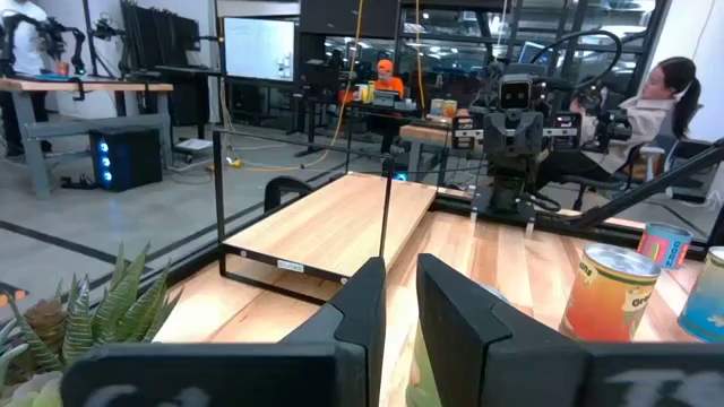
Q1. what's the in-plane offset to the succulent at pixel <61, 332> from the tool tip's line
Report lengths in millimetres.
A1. left by 183 millimetres / down by 82 millimetres

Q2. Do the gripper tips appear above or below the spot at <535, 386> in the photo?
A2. above

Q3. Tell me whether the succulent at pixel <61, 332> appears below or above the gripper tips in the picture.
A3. below

